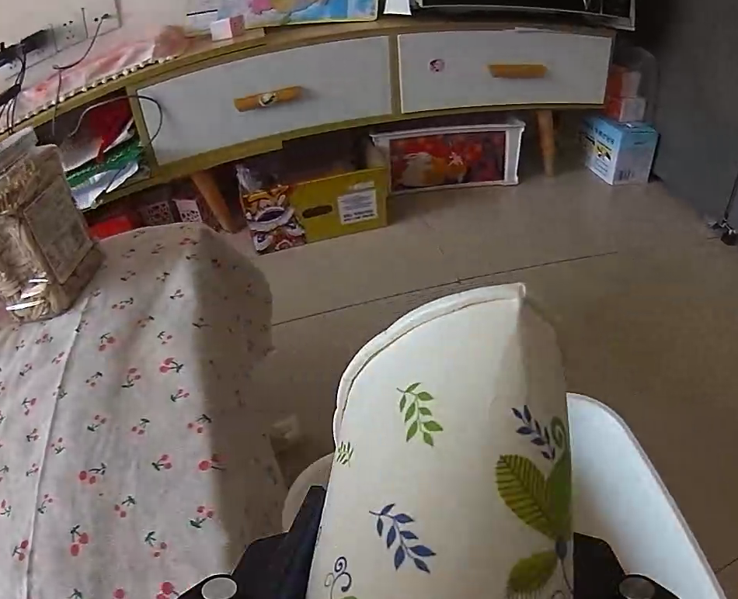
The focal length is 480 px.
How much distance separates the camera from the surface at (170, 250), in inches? 15.7 in
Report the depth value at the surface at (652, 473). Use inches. 9.4 in
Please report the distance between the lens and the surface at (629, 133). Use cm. 99.6 cm
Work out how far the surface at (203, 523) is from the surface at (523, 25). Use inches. 38.6 in
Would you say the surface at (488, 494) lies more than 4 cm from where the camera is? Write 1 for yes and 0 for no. 1
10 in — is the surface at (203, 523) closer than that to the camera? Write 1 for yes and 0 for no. 1
